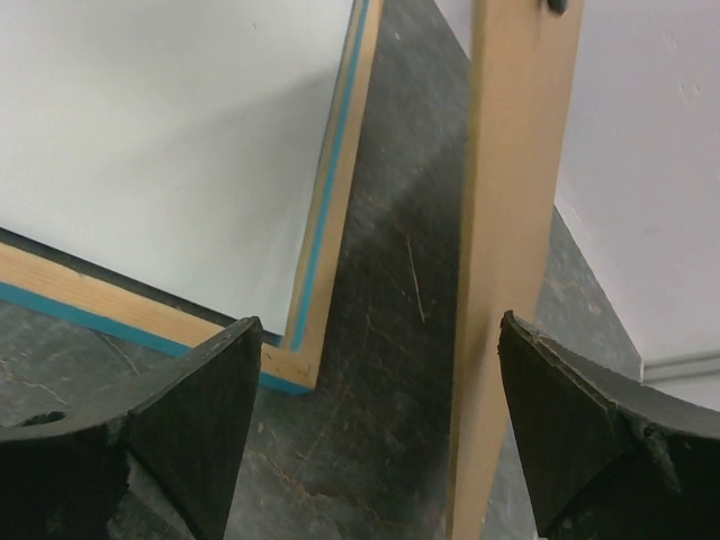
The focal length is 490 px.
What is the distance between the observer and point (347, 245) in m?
0.338

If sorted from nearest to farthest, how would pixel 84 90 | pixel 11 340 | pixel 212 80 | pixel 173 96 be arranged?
pixel 11 340
pixel 84 90
pixel 173 96
pixel 212 80

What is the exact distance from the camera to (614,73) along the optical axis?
1.739ft

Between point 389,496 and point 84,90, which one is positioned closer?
point 84,90

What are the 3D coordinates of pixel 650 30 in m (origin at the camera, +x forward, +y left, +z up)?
(0.493, -0.306, 0.252)

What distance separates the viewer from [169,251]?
0.249m

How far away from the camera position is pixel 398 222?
385 mm

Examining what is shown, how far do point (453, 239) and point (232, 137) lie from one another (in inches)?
8.52

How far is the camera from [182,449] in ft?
0.303

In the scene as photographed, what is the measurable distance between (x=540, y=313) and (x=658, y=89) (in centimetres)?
28.3

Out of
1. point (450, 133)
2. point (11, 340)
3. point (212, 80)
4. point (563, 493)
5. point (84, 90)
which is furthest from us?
point (450, 133)

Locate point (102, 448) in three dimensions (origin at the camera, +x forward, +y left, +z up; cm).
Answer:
(6.7, 3.5, -2.4)

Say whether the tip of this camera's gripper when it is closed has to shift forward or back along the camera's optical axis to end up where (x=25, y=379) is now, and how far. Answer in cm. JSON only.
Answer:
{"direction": "forward", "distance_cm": 4.6}

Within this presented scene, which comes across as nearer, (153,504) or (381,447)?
(153,504)

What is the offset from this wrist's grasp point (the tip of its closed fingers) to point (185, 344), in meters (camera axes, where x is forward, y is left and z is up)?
(0.072, 0.084, -0.016)

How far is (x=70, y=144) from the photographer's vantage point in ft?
0.765

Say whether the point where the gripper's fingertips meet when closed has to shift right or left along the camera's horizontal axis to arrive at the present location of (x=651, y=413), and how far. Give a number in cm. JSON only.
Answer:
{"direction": "right", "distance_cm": 3.9}

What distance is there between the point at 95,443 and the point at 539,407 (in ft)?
0.287

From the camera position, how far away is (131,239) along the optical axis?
0.782 ft

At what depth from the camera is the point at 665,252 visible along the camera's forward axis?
1.979 feet

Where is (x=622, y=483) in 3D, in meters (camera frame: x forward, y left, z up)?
(0.071, -0.040, -0.032)

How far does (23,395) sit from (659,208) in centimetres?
64.6

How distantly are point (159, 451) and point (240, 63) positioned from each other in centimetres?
29.1

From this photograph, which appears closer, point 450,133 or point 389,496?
point 389,496

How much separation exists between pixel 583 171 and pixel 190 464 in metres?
0.619

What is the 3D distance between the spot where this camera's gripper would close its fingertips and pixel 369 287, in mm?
191

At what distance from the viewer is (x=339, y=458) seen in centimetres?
28.1
